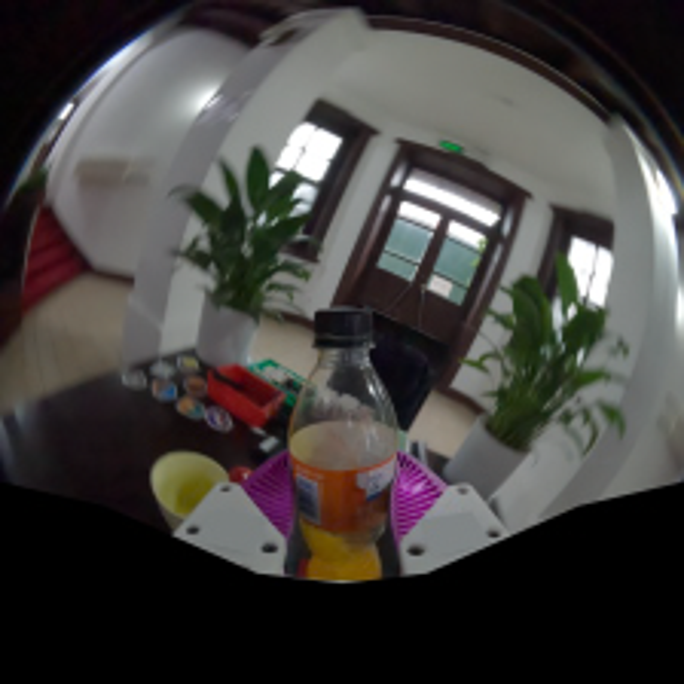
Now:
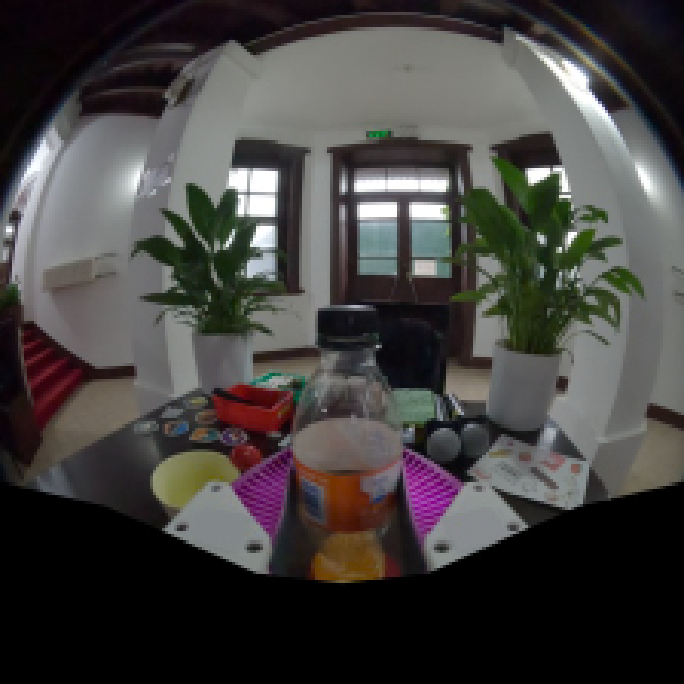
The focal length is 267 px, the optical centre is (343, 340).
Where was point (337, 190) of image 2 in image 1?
[389, 181]
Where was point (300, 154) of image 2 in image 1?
[368, 133]
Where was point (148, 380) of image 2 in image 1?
[142, 300]
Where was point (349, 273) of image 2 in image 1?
[368, 262]
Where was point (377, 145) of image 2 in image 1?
[444, 155]
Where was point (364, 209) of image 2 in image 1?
[407, 207]
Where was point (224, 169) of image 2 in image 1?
[292, 123]
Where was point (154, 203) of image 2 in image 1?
[211, 133]
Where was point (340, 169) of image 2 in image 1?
[400, 162]
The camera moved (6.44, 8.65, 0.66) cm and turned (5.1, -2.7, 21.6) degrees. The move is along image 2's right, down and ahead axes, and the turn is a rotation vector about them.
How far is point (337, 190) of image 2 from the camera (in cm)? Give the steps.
Match in image 1: (389, 181)
Lens distortion: too large to triangulate
Estimated depth ≈ 309.0 cm
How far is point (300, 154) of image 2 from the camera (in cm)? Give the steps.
Match in image 1: (368, 133)
Lens distortion: too large to triangulate
Estimated depth ≈ 300.5 cm
